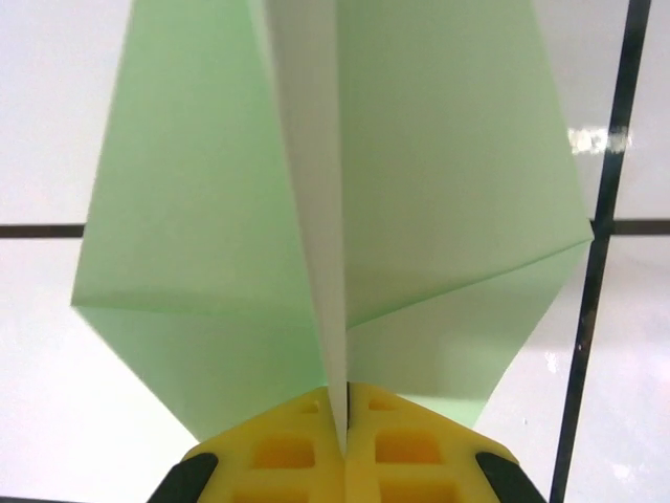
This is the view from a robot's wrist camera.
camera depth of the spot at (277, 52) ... 0.090 m
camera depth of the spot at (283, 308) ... 0.108 m
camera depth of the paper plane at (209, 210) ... 0.103 m
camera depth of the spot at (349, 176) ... 0.096 m
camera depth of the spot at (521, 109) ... 0.088 m
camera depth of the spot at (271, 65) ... 0.091 m
